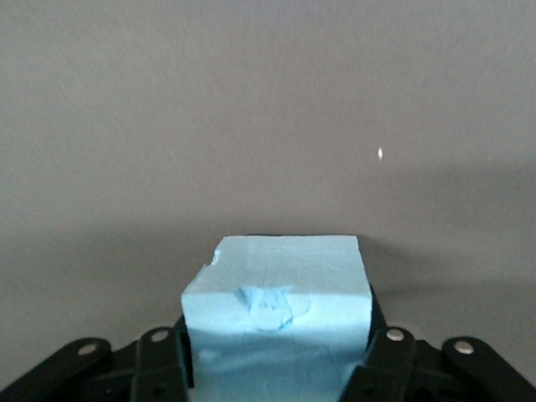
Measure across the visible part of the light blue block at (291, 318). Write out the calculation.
Real span ≈ 6.0 cm
Opposite edges: (185, 318), (370, 318)
Span in the image = 370 - 185 = 185 px
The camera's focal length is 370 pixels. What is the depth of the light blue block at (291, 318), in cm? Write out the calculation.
Depth = focal length · real span / span in the image = 370 · 6.0 / 185 = 12.0 cm
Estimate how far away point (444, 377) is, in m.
0.10
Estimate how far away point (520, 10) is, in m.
0.15
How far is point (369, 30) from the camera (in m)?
0.16
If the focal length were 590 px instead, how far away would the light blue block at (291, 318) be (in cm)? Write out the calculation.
Depth = focal length · real span / span in the image = 590 · 6.0 / 185 = 19.1 cm
